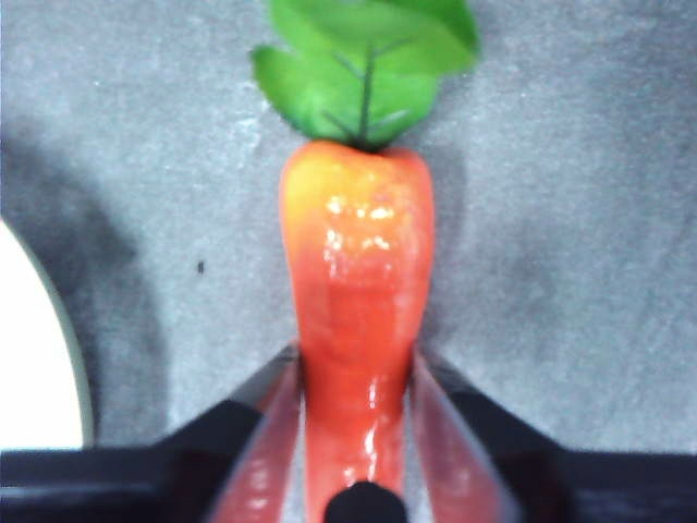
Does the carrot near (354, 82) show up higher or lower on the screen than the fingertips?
Higher.
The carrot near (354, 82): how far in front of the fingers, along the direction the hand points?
Approximately 18 mm.
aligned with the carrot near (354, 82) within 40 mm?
nope
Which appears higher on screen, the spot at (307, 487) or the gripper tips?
The gripper tips.
